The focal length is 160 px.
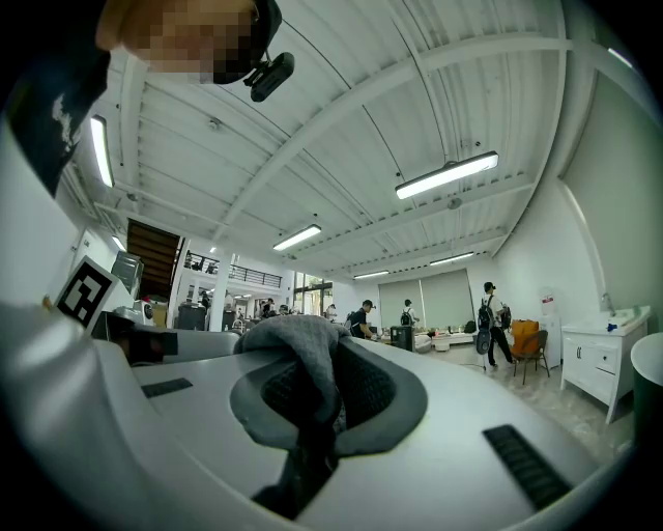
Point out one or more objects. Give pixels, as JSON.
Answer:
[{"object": "cloth", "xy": [295, 345]}]

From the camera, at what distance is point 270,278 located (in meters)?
4.75

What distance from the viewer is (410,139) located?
1321 mm

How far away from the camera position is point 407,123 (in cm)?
116.6

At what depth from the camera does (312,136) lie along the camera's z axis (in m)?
1.20

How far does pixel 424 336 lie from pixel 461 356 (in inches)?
60.49

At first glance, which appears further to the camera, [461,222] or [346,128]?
[461,222]

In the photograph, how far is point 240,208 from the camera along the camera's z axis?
6.970 feet

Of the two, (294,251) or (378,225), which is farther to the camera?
(294,251)

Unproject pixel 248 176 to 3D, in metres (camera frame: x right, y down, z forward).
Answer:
(-1.132, -1.109, 1.813)

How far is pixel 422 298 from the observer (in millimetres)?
4377

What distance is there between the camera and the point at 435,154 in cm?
142.8

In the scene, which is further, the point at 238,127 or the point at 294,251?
the point at 294,251

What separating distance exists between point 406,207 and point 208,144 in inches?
114.54

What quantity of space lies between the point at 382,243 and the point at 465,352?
12.516 feet

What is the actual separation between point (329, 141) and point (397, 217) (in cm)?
167.0

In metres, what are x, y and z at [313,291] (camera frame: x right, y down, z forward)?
(-0.604, 0.991, 4.774)

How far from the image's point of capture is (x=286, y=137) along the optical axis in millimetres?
1356
